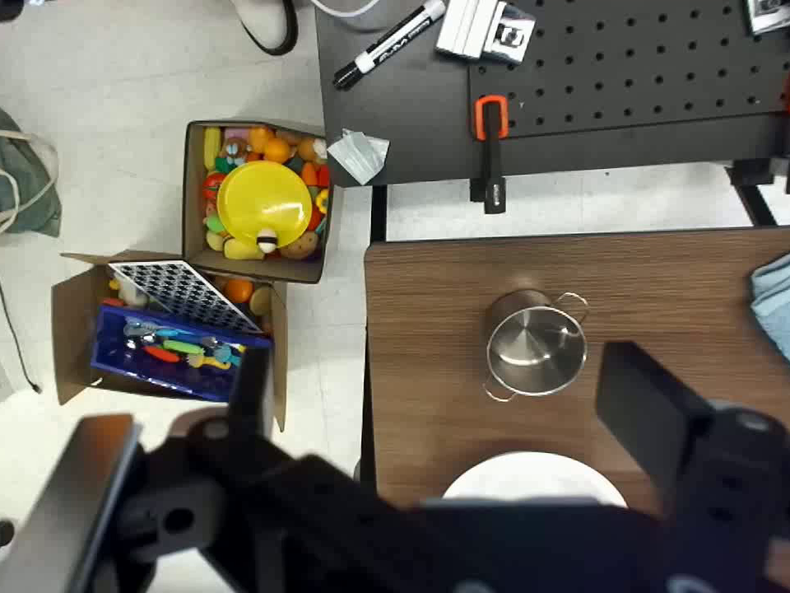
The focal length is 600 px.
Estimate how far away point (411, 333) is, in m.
0.706
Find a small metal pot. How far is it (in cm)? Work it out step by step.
Location: (533, 334)
Edge pixels: (535, 396), (537, 289)
Span in the image = √((537 - 535)² + (396 - 289)²) = 107 px
True span ≈ 11.7 cm
Distance from the camera = focal length × true span / span in the image = 600 × 11.7 / 107 = 65.6 cm
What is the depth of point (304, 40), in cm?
143.9
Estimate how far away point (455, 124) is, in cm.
61.4
